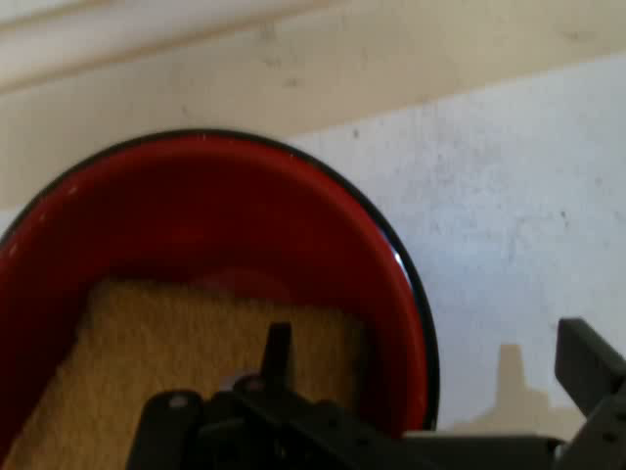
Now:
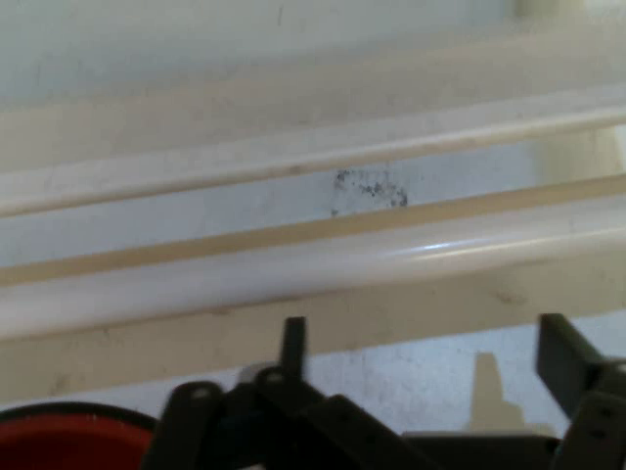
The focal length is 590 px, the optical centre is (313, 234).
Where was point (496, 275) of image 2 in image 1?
[563, 17]
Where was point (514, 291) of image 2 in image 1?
[581, 30]
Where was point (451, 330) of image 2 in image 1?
[520, 74]
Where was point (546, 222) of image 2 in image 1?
out of view
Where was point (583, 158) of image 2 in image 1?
out of view
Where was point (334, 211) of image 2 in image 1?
out of view
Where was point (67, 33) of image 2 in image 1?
out of view
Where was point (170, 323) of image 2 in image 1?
[246, 99]
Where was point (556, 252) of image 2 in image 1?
out of view
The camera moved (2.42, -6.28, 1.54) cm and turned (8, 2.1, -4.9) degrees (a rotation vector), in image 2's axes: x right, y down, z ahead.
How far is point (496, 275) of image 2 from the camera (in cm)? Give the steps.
Match in image 1: (563, 17)
Lens distortion: small
With the camera's turn undone = (563, 17) rotated by (-8, -2.1, 4.9) degrees = (542, 129)
Shift in y = 129 - 275 = -146 px
Pixels from centre = 129 - 234 = -105 px
Depth = (focal length * move down - pixels from centre * move ahead) / shift = (590 * (-6.28) - (-105) * 1.54) / (-146) = (-3705.2 - (-161.7)) / (-146) = -3543.5 / (-146) = 24.3 cm
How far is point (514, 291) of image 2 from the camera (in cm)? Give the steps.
Match in image 1: (581, 30)
Lens distortion: small
With the camera's turn undone = (581, 30) rotated by (-8, -2.1, 4.9) degrees = (559, 142)
Shift in y = 142 - 291 = -149 px
Pixels from centre = 142 - 234 = -92 px
Depth = (focal length * move down - pixels from centre * move ahead) / shift = (590 * (-6.28) - (-92) * 1.54) / (-149) = (-3705.2 - (-141.68)) / (-149) = -3563.52 / (-149) = 23.9 cm
